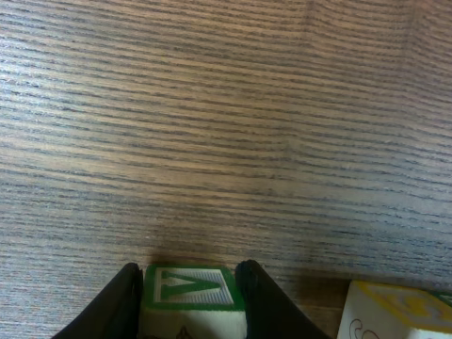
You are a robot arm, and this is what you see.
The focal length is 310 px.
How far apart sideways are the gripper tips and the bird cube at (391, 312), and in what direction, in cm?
6.3 to the right

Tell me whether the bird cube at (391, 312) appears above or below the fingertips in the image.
below

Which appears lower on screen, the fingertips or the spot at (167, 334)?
the spot at (167, 334)

